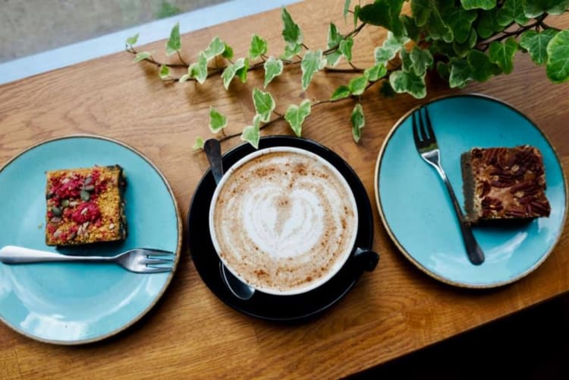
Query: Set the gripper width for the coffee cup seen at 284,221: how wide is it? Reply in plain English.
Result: Approximately 11.7 cm.
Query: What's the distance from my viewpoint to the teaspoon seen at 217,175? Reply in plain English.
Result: Maybe 64.5 cm.
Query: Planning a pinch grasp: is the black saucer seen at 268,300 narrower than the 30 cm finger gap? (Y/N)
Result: Y
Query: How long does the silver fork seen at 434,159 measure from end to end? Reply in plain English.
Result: I'd put the silver fork seen at 434,159 at 14.3 cm.
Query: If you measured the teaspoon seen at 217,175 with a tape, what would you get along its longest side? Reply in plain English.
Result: I make the teaspoon seen at 217,175 about 13.4 cm.
